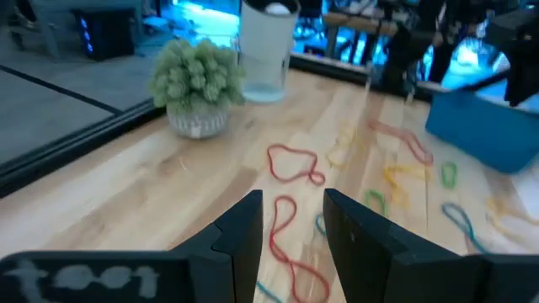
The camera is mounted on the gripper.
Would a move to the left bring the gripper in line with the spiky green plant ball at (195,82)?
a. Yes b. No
a
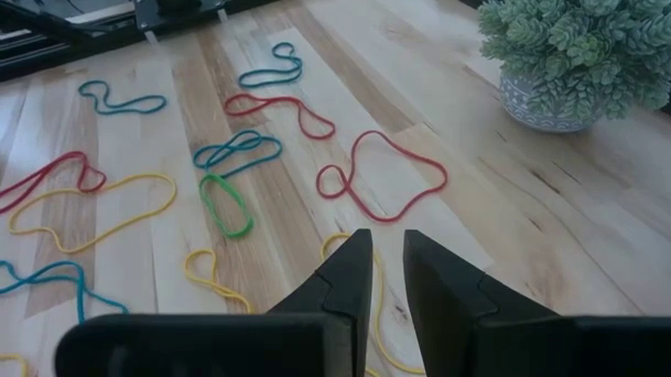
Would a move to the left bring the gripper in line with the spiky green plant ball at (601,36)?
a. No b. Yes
a
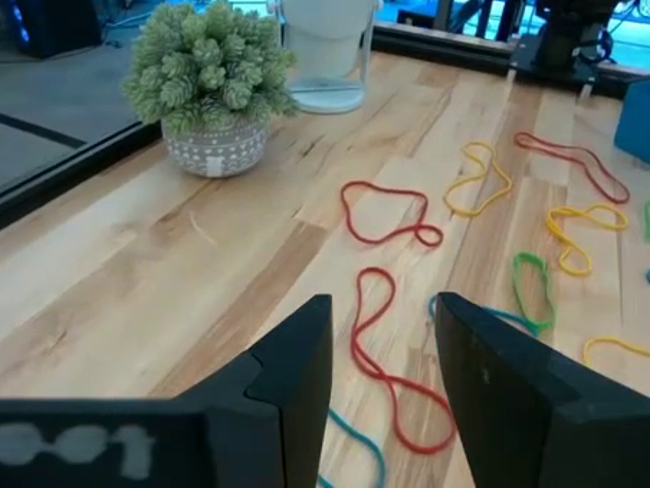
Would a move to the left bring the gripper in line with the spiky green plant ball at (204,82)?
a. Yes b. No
a
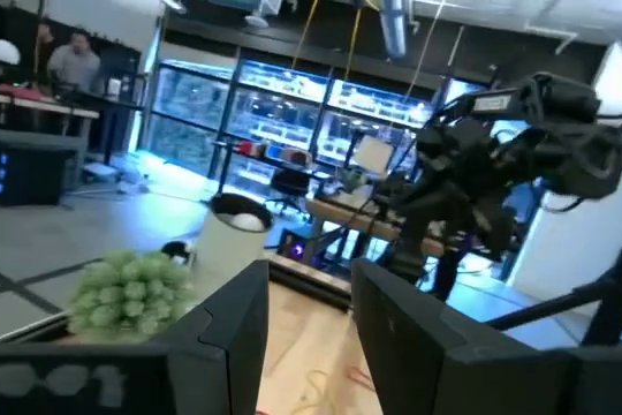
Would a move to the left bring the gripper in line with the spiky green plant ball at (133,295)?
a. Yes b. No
a
